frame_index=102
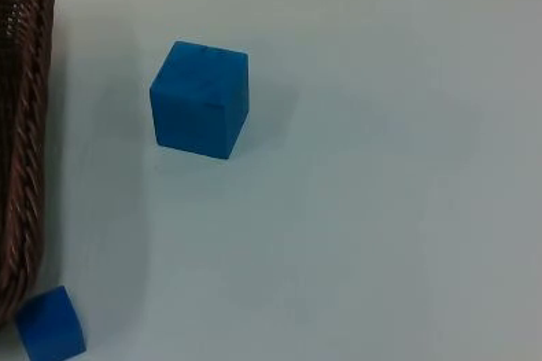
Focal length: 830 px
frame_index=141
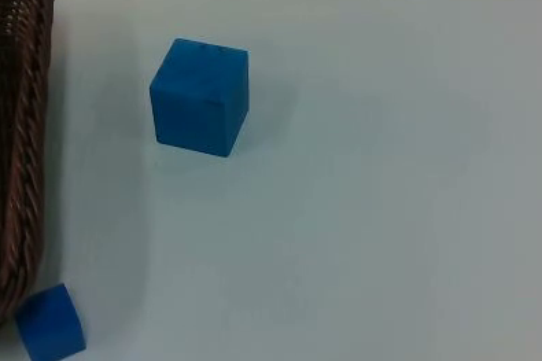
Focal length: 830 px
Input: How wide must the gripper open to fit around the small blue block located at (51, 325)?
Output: 0.030 meters.
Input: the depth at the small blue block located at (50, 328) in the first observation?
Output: 0.424 meters.
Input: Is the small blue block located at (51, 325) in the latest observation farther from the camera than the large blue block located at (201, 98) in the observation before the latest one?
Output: No.
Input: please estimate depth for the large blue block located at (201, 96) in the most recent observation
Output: 0.495 meters.
